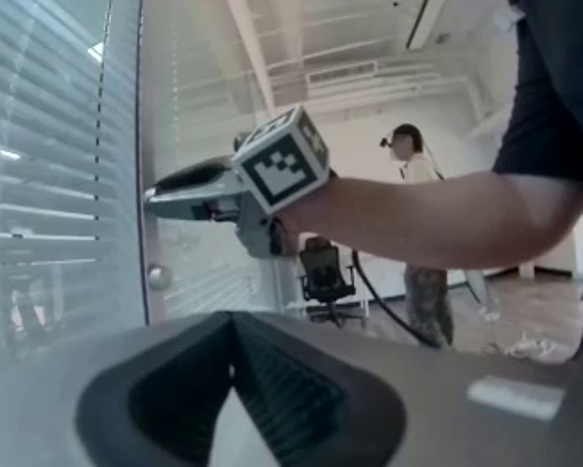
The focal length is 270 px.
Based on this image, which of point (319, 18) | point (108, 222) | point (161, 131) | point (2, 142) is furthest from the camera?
point (319, 18)

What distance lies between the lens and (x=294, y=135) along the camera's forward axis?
0.217m

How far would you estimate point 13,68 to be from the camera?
4.73 inches

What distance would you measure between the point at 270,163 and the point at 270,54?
3.375 m

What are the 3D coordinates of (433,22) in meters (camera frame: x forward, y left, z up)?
(1.927, -1.384, 1.745)

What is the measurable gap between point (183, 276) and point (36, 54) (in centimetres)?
34.6

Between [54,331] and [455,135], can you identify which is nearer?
[54,331]

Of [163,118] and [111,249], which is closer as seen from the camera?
[111,249]

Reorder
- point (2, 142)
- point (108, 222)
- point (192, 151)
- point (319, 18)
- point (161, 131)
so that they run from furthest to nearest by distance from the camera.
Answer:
point (319, 18)
point (192, 151)
point (161, 131)
point (108, 222)
point (2, 142)

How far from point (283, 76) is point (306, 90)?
408mm

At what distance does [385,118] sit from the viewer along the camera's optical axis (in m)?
3.407

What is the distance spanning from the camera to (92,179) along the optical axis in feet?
0.736

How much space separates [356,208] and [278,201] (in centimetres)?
8.1

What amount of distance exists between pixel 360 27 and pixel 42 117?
344.6cm

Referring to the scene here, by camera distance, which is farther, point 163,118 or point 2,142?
point 163,118

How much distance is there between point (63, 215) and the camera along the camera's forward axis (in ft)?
0.622

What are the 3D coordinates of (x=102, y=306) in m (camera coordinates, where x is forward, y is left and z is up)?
(0.234, 0.186, -0.084)

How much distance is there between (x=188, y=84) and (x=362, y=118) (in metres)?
3.393

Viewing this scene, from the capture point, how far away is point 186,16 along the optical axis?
501 mm

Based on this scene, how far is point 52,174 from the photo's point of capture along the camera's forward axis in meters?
0.175

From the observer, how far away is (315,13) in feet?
7.552

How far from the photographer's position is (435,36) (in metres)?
2.534

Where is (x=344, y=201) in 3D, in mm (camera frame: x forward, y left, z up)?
(274, -53, 31)
